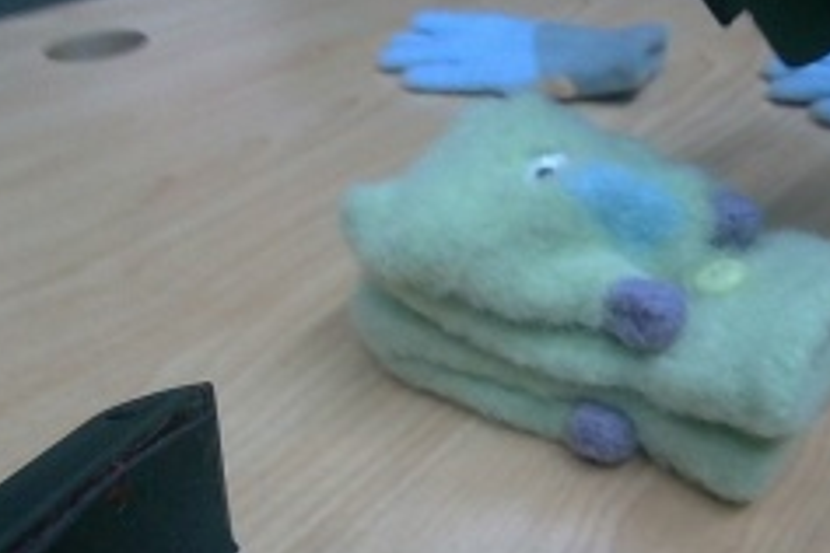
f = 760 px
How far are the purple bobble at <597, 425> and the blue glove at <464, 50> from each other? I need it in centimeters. 24.9 centimeters
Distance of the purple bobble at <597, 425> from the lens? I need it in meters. 0.163 meters
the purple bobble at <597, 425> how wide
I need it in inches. 0.6 inches
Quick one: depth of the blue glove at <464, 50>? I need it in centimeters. 34.6 centimeters
